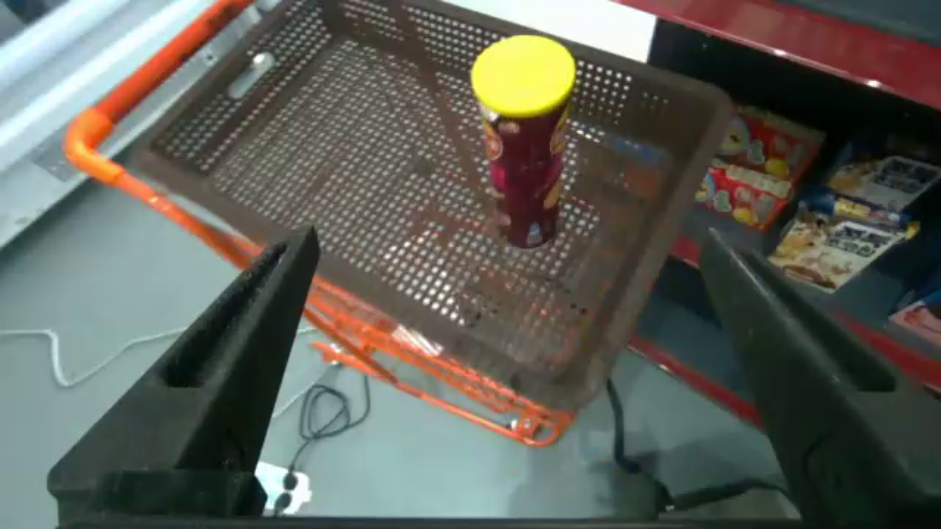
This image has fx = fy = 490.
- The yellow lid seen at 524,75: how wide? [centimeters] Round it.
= 7
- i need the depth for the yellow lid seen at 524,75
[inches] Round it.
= 14
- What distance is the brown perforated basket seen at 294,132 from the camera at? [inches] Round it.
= 25
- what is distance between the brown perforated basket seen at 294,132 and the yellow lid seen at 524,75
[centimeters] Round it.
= 39
